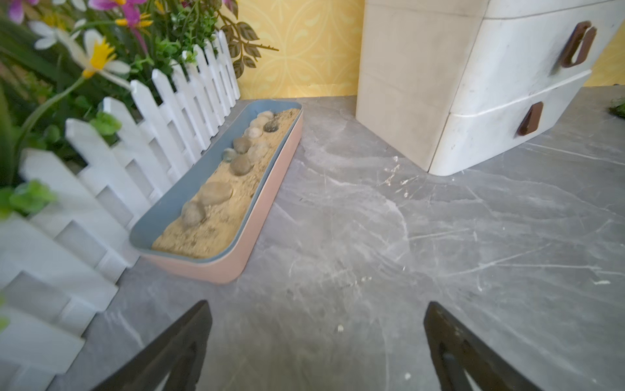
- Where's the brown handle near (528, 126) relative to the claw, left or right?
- right
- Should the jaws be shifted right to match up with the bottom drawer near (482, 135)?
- yep
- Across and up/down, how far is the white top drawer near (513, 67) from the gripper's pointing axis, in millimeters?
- right: 193 millimetres and up: 92 millimetres
